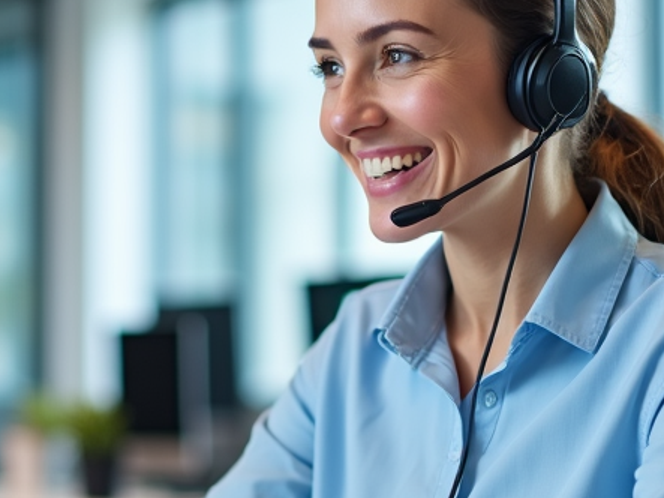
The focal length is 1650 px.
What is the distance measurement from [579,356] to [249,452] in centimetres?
34

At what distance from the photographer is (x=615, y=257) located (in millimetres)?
1339

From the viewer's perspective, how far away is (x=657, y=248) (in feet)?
4.50

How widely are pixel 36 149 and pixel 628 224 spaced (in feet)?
17.5

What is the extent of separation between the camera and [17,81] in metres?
6.52

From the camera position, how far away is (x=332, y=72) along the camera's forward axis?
1.43m

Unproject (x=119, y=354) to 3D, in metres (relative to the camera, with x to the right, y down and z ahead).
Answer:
(-0.53, 0.26, 4.11)

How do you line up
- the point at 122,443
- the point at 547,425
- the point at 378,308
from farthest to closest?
the point at 122,443
the point at 378,308
the point at 547,425

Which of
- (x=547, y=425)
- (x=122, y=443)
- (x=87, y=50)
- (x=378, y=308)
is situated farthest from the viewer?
(x=87, y=50)

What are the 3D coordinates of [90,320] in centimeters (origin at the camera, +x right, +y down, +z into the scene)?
(-95, 28, 649)

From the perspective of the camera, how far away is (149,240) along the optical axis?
6.75 metres

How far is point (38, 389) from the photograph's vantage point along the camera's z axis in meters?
6.46

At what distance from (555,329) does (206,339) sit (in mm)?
2936

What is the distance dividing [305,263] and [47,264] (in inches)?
42.0

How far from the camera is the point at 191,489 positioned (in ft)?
12.7

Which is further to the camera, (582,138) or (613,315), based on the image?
(582,138)

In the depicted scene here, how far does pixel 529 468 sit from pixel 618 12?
0.49 metres

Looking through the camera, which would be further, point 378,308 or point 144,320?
point 144,320

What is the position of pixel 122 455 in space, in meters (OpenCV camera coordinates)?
(-0.51, 0.50, 3.95)

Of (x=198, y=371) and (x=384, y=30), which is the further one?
(x=198, y=371)

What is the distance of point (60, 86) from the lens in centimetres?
653

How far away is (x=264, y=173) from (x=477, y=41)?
503cm

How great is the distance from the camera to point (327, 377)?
1.43 metres
